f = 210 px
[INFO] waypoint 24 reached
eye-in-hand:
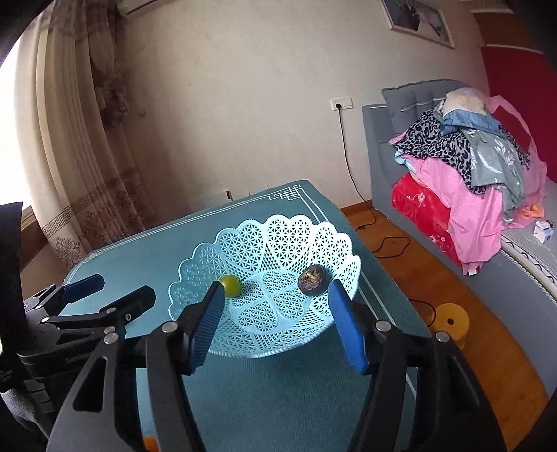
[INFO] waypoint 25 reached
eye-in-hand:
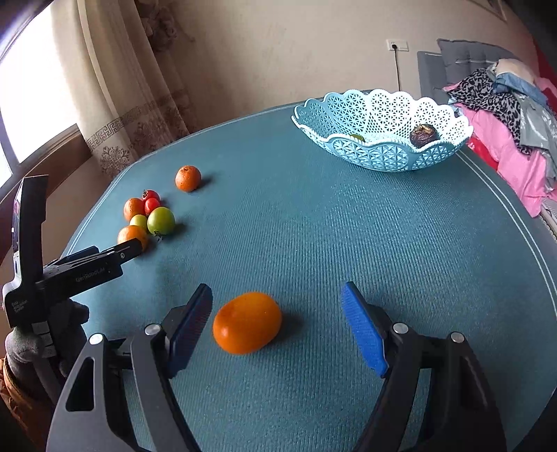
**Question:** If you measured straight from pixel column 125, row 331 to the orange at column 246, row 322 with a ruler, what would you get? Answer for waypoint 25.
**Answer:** About 5.8 inches

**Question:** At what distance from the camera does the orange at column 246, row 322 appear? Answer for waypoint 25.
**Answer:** About 4.3 inches

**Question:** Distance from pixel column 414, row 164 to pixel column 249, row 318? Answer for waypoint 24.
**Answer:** About 53.6 inches

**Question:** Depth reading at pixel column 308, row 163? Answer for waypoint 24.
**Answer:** About 59.4 inches

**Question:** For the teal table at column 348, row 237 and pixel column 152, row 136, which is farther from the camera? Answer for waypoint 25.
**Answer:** Pixel column 152, row 136

